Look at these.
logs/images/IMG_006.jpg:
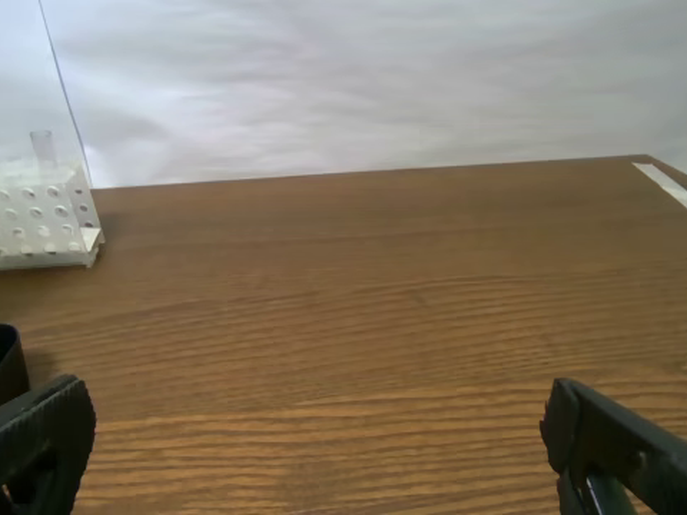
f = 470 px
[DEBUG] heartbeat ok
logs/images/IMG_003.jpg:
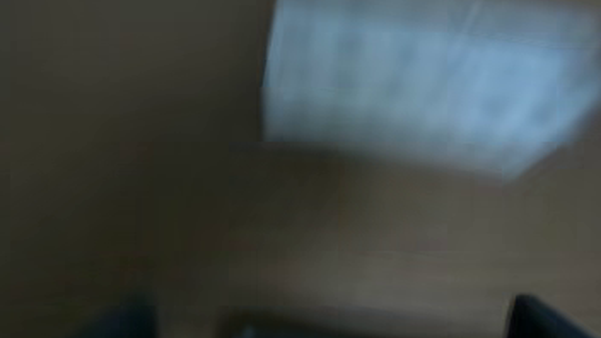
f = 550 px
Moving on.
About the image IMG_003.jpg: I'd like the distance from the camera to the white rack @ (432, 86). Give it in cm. 41.1
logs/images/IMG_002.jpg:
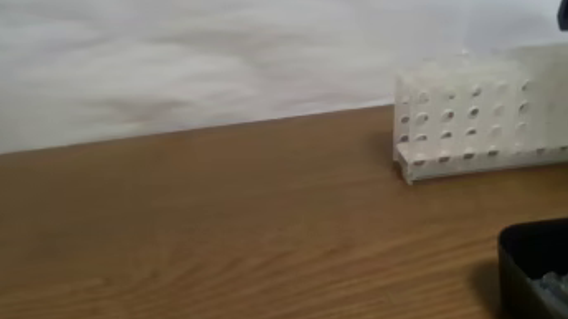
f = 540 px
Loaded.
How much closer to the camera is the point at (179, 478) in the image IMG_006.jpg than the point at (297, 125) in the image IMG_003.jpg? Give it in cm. 13.8
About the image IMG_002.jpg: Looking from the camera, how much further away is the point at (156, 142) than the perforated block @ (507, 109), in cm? 14.1
